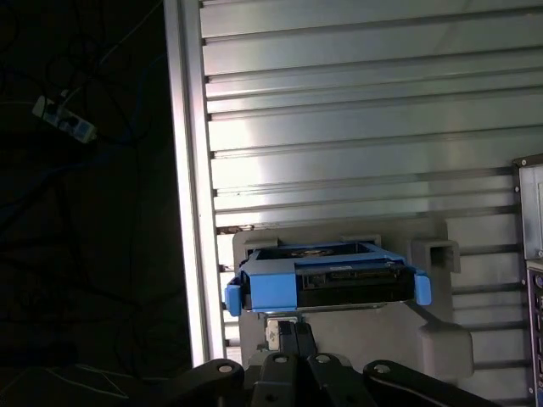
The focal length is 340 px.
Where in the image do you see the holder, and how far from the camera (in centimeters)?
(382, 340), 33.9 centimeters

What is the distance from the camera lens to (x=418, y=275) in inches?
7.34

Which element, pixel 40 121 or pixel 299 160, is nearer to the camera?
pixel 299 160

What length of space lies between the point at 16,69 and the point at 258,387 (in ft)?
4.995

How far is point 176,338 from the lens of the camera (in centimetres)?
120.0

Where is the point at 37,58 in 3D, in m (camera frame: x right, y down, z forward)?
(-0.837, -0.534, 1.187)

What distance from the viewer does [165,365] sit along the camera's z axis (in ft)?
3.957

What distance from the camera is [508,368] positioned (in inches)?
13.46

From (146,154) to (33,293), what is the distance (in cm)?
65.7

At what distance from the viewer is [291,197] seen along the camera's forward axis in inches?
13.78

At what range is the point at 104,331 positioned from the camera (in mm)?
1207

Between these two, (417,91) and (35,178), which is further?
(35,178)

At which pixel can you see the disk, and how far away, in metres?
(338, 284), 0.194 metres

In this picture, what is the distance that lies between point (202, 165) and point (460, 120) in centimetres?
27.0

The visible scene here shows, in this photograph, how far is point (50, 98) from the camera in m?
1.192

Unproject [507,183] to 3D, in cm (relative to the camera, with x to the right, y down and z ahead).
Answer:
(24.2, -2.5, 34.0)

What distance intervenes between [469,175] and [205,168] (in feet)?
0.894

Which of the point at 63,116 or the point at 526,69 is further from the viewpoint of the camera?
the point at 63,116

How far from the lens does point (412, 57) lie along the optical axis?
34.3 cm
